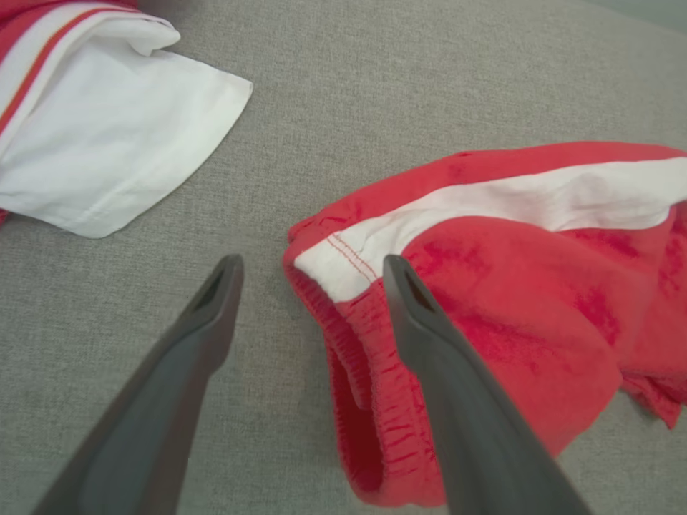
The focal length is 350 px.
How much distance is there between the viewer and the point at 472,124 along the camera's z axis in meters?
0.228

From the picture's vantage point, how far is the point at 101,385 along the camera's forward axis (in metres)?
0.147

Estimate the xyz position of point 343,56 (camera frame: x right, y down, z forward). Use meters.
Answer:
(0.000, -0.127, 0.218)

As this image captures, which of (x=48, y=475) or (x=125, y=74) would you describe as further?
(x=125, y=74)

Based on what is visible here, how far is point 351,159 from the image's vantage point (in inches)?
7.87

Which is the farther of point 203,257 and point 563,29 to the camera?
point 563,29

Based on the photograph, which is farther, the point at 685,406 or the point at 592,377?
the point at 685,406

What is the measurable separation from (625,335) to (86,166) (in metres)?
0.248

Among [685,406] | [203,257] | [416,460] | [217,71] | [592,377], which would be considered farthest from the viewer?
[685,406]

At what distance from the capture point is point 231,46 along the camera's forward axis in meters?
0.201

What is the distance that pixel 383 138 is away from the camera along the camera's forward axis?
8.21 inches

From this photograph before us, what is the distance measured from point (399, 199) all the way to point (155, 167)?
0.382ft

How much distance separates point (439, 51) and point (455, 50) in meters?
0.013

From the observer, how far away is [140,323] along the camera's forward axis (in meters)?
0.156

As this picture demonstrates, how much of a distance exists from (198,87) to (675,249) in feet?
0.917

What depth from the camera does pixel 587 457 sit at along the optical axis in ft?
0.657

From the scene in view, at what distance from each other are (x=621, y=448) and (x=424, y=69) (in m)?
0.251

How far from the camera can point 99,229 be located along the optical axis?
0.501 feet

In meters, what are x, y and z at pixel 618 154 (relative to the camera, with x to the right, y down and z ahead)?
(0.125, -0.047, 0.169)

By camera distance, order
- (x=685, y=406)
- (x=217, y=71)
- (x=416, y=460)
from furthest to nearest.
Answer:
1. (x=685, y=406)
2. (x=217, y=71)
3. (x=416, y=460)

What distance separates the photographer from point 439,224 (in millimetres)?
140

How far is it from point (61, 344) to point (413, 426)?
155 mm

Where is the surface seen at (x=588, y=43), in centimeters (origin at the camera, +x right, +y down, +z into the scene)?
(19.8, -17.3, 29.1)
